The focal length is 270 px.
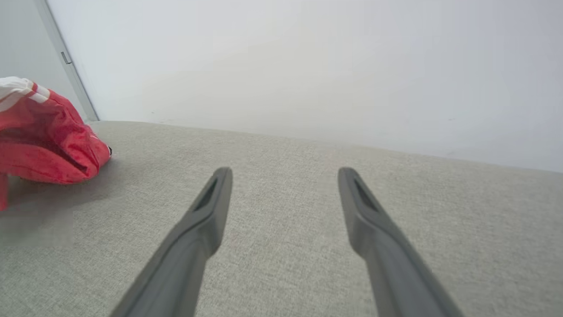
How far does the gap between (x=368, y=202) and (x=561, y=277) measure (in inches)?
7.83

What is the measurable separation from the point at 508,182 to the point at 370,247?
0.966 feet

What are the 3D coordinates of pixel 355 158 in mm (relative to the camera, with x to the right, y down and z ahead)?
(94, 0, 342)

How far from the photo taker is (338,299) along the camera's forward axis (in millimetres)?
174

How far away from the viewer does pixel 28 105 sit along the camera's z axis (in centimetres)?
24.9

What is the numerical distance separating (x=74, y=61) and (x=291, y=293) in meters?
1.013

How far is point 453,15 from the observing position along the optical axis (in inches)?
16.23

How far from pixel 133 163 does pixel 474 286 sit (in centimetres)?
38.9

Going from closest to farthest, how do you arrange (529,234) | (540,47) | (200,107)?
(529,234), (540,47), (200,107)

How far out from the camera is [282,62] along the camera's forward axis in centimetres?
55.9

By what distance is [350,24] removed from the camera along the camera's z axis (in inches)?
18.72

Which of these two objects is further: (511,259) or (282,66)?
(282,66)

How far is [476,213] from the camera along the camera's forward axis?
23.6 cm

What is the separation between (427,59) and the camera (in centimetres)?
45.4

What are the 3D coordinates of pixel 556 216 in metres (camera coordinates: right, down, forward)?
(0.247, 0.052, 0.227)

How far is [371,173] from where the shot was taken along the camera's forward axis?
30.3 cm

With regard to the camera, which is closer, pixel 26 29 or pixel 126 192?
pixel 126 192

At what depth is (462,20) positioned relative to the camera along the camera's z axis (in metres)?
0.410

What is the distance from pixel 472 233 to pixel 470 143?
34.4 centimetres

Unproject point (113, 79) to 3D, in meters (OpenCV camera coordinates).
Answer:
(-0.506, -0.237, 0.796)

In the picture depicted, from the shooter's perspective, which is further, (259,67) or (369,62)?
(259,67)

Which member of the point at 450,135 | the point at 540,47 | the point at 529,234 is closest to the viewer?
the point at 529,234

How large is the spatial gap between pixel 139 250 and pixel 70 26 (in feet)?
2.860
